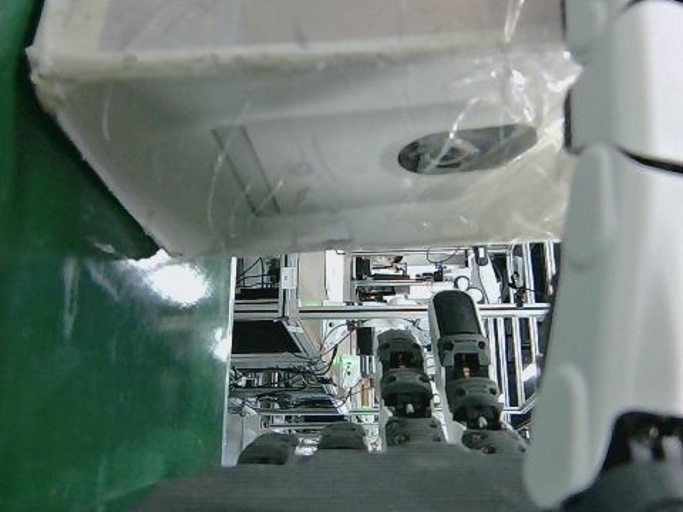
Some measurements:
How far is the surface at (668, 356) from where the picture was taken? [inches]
2.6
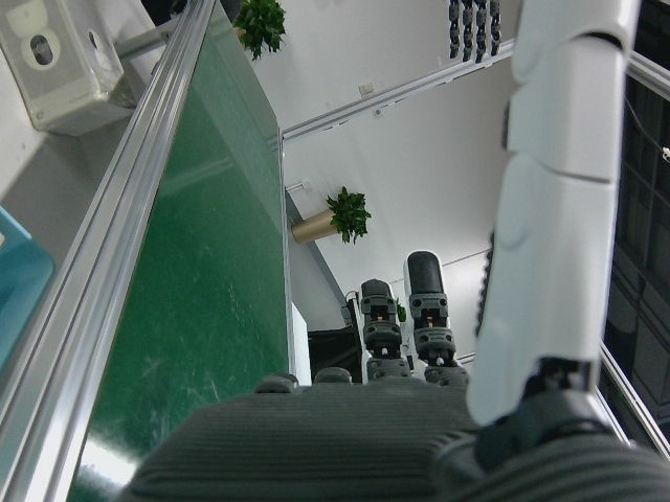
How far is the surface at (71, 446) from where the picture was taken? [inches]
9.7
